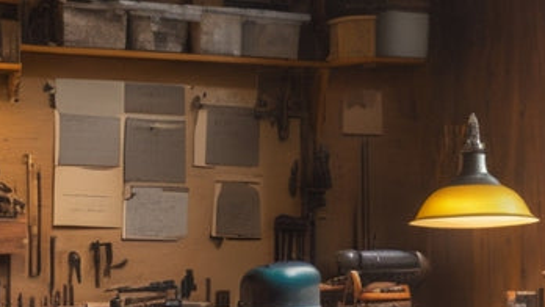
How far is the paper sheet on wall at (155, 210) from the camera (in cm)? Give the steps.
Edge pixels: (122, 213), (188, 213)
Actual size ≈ 28.2 cm
Apparent size = 188 - 122 = 66 px
Focal length ≈ 1450 px
Depth = focal length · actual size / apparent size = 1450 · 28.2 / 66 = 619.5 cm
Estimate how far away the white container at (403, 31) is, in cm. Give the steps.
Edge pixels: (376, 33), (429, 33)
Actual size ≈ 22.7 cm
Apparent size = 429 - 376 = 53 px
Depth = focal length · actual size / apparent size = 1450 · 22.7 / 53 = 621.0 cm
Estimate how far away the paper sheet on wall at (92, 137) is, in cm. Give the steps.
Edge pixels: (56, 139), (121, 139)
Actual size ≈ 27.7 cm
Apparent size = 121 - 56 = 65 px
Depth = focal length · actual size / apparent size = 1450 · 27.7 / 65 = 617.9 cm
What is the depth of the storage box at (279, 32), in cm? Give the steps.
Edge pixels: (242, 20), (309, 20)
Actual size ≈ 28.8 cm
Apparent size = 309 - 242 = 67 px
Depth = focal length · actual size / apparent size = 1450 · 28.8 / 67 = 623.3 cm
